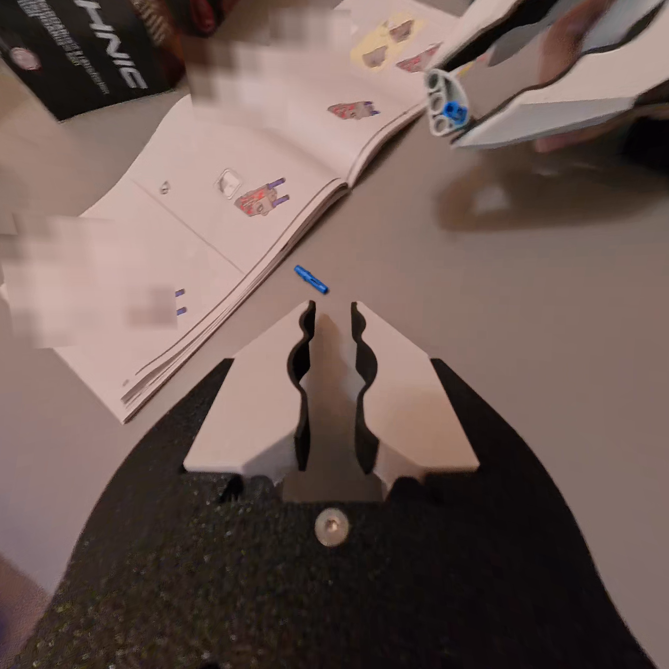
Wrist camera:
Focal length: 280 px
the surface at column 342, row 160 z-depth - 18.5 cm
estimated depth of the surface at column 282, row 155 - 18.1 cm
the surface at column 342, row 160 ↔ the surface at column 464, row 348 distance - 14.3 cm
